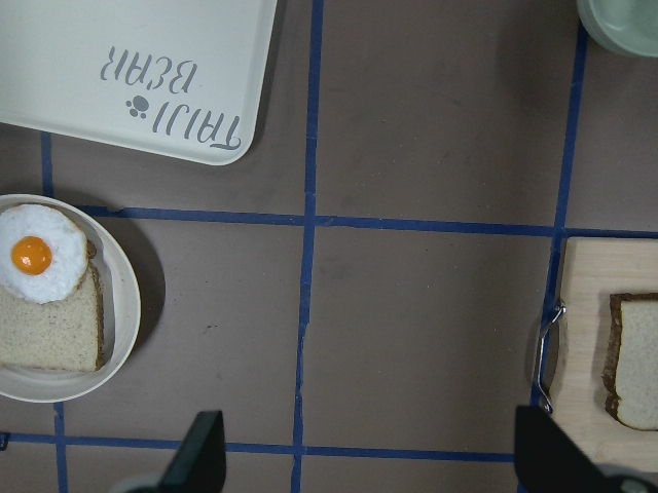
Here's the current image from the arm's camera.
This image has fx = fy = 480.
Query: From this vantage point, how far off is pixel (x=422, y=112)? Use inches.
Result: ~17.1 in
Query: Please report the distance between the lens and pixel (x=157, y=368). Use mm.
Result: ~477 mm
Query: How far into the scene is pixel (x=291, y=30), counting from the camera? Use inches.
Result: ~16.6 in
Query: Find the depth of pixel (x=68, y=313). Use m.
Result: ~0.448 m
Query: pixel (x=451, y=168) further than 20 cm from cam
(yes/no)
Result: Yes
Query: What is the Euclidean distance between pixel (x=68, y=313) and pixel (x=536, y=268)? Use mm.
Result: ~446 mm
